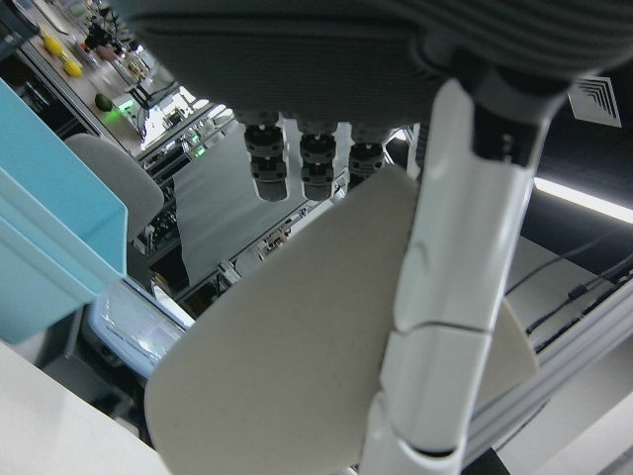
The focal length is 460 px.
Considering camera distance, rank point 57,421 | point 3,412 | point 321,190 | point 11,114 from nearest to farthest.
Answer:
point 321,190, point 3,412, point 57,421, point 11,114

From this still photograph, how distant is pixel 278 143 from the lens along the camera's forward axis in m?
0.173

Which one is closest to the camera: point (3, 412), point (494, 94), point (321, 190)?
point (494, 94)

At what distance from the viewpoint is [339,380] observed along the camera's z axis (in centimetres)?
11.0

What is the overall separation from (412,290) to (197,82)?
0.057 metres

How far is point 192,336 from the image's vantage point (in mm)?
124

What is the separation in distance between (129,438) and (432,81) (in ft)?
1.800

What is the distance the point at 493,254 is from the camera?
78 millimetres

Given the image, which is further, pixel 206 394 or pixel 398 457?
pixel 206 394

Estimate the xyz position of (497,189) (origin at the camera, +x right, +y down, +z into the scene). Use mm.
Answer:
(29, -8, 75)

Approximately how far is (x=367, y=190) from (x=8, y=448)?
41.0cm

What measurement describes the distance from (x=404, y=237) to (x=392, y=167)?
1.8 cm

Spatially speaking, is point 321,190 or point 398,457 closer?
point 398,457

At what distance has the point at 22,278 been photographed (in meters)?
0.440

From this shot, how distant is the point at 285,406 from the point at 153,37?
0.086 metres

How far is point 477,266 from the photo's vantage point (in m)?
0.078

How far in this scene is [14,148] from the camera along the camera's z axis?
23.05 inches

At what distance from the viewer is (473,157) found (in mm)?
74

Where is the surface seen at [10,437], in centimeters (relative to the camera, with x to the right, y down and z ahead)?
(-25.5, 16.8, 37.7)

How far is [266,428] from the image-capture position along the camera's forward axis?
11.5cm

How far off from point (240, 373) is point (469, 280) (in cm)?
6.5

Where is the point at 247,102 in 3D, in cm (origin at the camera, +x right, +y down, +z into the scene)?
(-1.4, -2.7, 9.3)

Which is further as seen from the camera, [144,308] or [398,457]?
[144,308]
